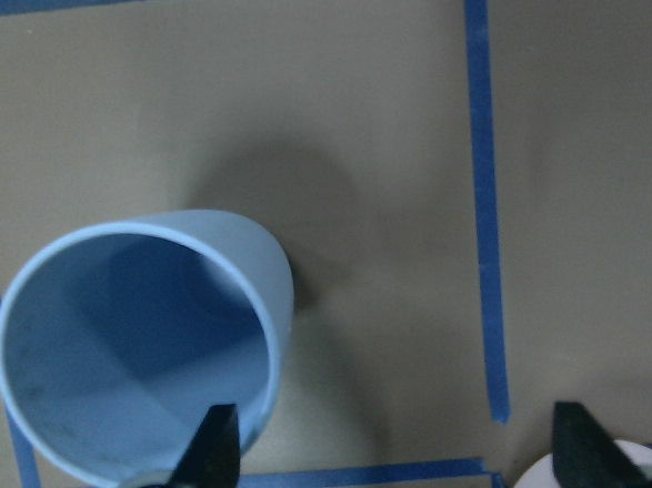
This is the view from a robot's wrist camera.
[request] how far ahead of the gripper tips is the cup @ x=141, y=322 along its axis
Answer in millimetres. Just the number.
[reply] 49
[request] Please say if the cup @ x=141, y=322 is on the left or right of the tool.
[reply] left
